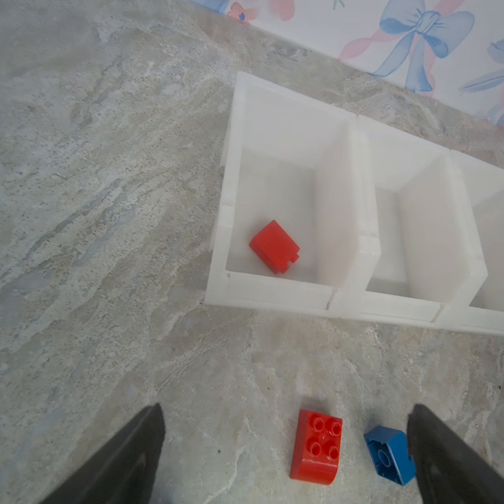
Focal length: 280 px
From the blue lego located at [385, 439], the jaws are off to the left as seen in the photo.
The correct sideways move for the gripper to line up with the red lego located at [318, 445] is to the right.
